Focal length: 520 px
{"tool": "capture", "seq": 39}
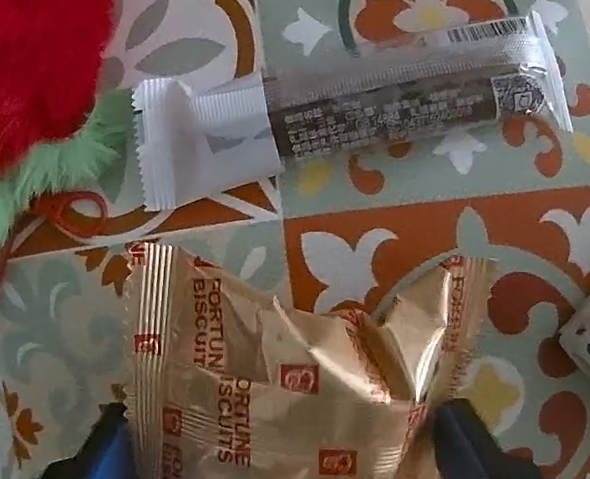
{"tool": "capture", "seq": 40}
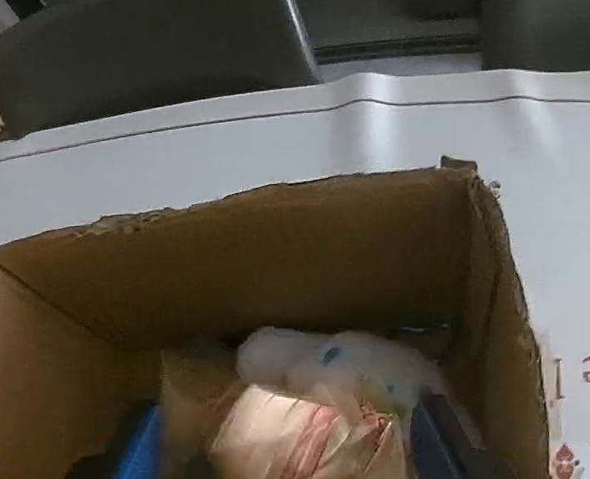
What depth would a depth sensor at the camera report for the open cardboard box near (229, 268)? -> 0.237 metres.
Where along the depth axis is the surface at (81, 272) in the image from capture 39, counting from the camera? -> 0.134 metres.
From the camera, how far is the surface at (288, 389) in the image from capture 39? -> 0.098 metres.
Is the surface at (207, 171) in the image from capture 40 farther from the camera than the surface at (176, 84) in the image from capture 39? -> Yep.
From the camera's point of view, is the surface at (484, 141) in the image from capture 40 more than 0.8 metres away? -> Nope.
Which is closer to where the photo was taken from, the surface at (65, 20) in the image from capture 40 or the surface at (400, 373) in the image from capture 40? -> The surface at (400, 373) in the image from capture 40.
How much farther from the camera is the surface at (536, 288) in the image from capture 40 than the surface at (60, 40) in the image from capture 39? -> 0.196 metres.
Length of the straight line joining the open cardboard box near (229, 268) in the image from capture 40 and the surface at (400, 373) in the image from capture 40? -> 0.093 metres.
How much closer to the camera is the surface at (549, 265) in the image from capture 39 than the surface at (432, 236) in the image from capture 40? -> 0.092 metres.
